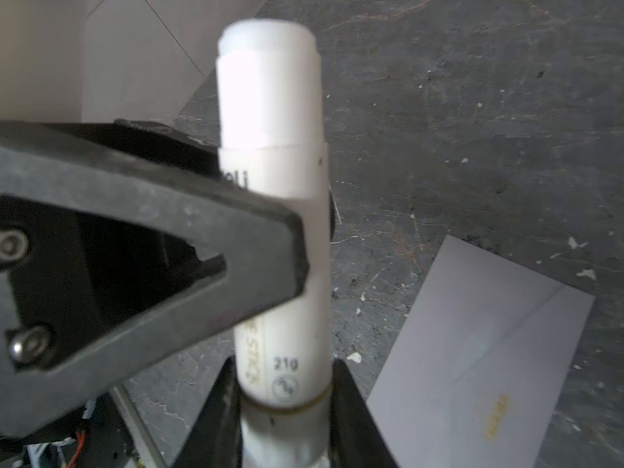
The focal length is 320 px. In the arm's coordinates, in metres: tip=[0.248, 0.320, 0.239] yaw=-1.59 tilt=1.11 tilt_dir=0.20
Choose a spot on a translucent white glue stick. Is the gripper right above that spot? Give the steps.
Translucent white glue stick: at (268, 63)
Going straight down, the gripper lands at: (284, 373)
Gap right in the image ≈ 0.025 m (as if seen from straight overhead; perspective puts the point's pixel left of the landing spot)
Gap up in the image ≈ 0.043 m
Image right, in the arm's axes = (cos(yaw), sin(yaw)) = (cos(-1.59), sin(-1.59)) = (-0.019, -1.000)
Image up, in the arm's axes = (-sin(yaw), cos(yaw)) = (1.000, -0.019)
Move = gap right × image right + gap up × image up = 0.025 × (-0.019, -1.000) + 0.043 × (1.000, -0.019) = (0.043, -0.026) m
Goal = tip + move = (0.248, 0.320) + (0.043, -0.026) = (0.291, 0.294) m
Length of the move = √(0.043² + (-0.026)²) = 0.050 m
Lined up (within 0.02 m)? 0.050 ≥ 0.02, so no
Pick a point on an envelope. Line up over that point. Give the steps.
Envelope: at (466, 391)
Going straight down, the gripper lands at: (284, 373)
Gap right in the image ≈ 0.054 m
Gap up in the image ≈ 0.005 m (as if seen from straight overhead; perspective puts the point's pixel below the landing spot)
Image right, in the arm's axes = (cos(yaw), sin(yaw)) = (cos(-1.59), sin(-1.59)) = (-0.019, -1.000)
Image up, in the arm's axes = (-sin(yaw), cos(yaw)) = (1.000, -0.019)
Move = gap right × image right + gap up × image up = 0.054 × (-0.019, -1.000) + 0.005 × (1.000, -0.019) = (0.004, -0.054) m
Goal = tip + move = (0.248, 0.320) + (0.004, -0.054) = (0.252, 0.266) m
Length of the move = √(0.004² + (-0.054)²) = 0.054 m
Lined up before moving (within 0.02 m)? 0.054 ≥ 0.02, so no
